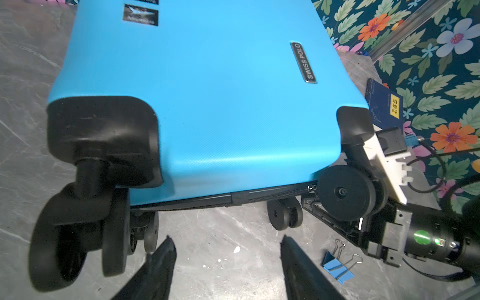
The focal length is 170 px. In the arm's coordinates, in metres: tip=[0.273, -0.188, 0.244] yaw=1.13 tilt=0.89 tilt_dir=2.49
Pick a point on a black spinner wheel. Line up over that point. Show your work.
Black spinner wheel: pixel (345, 189)
Going straight down, the gripper lands at: (194, 234)
Error right in the image ≈ 0.139 m
Error up in the image ≈ 0.045 m
Image right, in the arm's axes = (cos(yaw), sin(yaw)) = (cos(1.13), sin(1.13)) = (0.427, 0.904)
Image up, in the arm's axes = (-sin(yaw), cos(yaw)) = (-0.904, 0.427)
Move = error right × image right + error up × image up = 0.139 × (0.427, 0.904) + 0.045 × (-0.904, 0.427) = (0.019, 0.145) m
Goal = tip + move = (0.273, -0.188) + (0.019, 0.145) = (0.292, -0.043) m
Distance to move = √(0.019² + 0.145²) = 0.146 m
Lined up already (within 0.02 m)? 0.146 ≥ 0.02, so no
